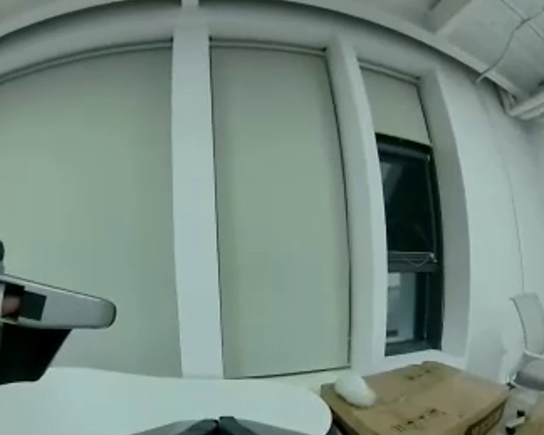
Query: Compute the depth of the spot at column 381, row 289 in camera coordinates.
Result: About 1.30 m from the camera.
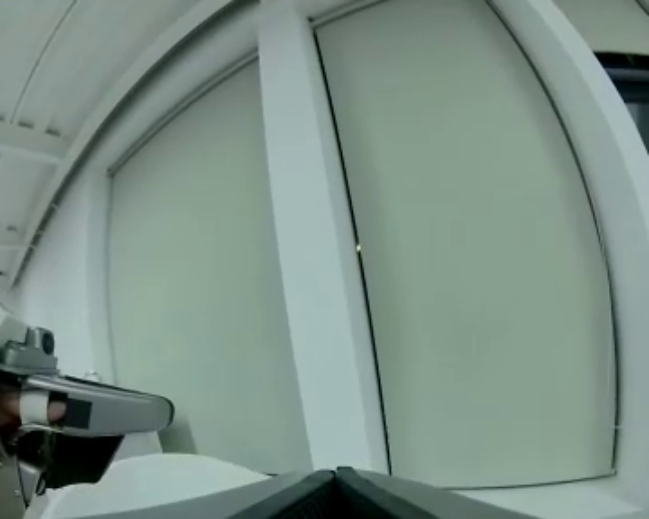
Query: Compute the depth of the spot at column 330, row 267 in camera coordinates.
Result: About 0.80 m from the camera.
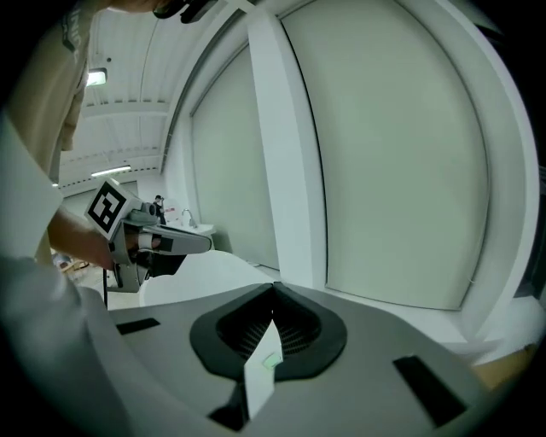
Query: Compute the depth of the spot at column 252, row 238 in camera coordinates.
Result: About 1.07 m from the camera.
